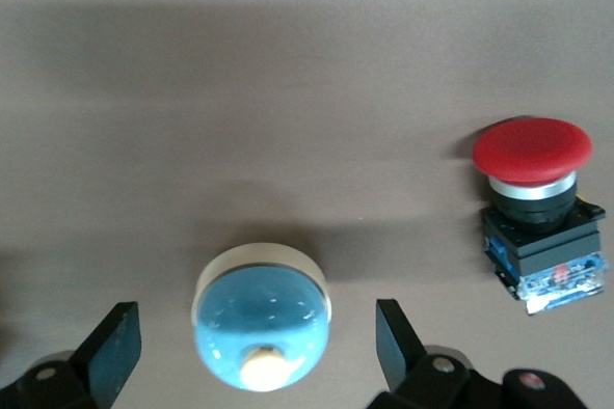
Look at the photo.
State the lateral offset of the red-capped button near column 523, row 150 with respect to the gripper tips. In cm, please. 9.5 cm to the right
